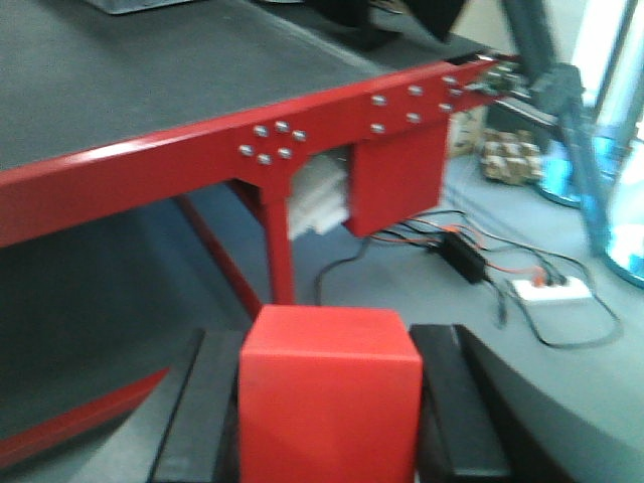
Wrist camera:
Query: I'd like to know the distance between the surface at (360, 136) and the magnetic block at (327, 403). (in meters)
Result: 0.877 m
Query: Let me know the depth of the magnetic block at (327, 403). (in meters)
Result: 0.097 m
Query: Estimate depth: the surface at (330, 443). (in meters)
Result: 0.098 m
Query: Looking at this photo, is the surface at (181, 137) or the surface at (360, 136) farther from where the picture was taken?
Result: The surface at (360, 136)
Query: Let me know the depth of the surface at (422, 52). (in meters)
Result: 1.047 m
Query: what is distance of the surface at (40, 463) to the camera
(in meters)
Result: 1.111 m
Query: Which one is more in the foreground, the surface at (117, 35) or the surface at (406, 245)?
Result: The surface at (117, 35)
